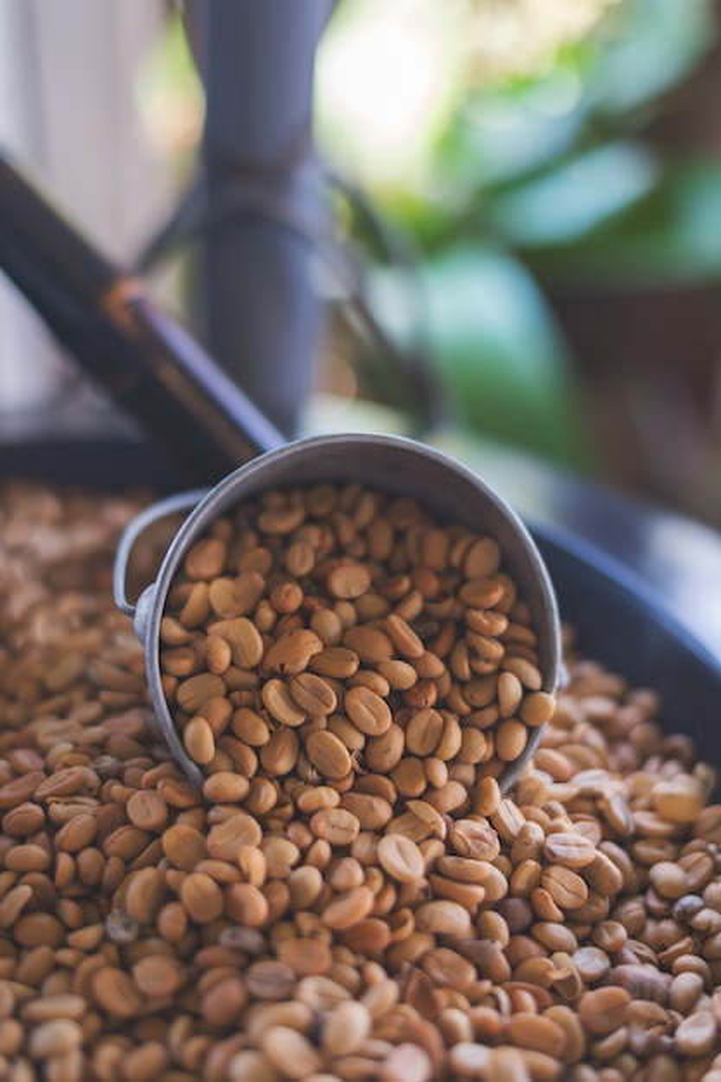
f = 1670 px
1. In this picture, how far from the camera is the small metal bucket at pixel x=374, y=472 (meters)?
~0.360 m
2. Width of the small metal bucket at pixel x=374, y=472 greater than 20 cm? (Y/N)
N
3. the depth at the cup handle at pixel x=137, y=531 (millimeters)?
~347 mm
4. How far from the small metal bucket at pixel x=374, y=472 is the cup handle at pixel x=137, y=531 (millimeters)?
~52 mm
